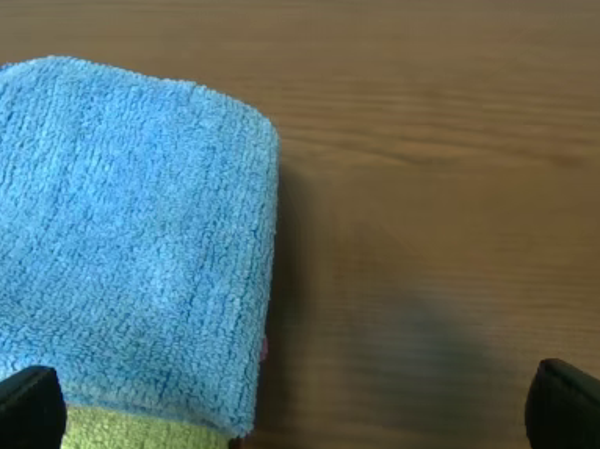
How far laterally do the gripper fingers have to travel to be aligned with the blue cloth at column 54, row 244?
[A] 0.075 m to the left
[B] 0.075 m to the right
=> [A]
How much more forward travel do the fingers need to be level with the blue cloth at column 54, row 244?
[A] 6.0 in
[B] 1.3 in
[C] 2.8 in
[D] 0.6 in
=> [C]
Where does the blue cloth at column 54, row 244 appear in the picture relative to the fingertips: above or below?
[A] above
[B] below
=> [A]
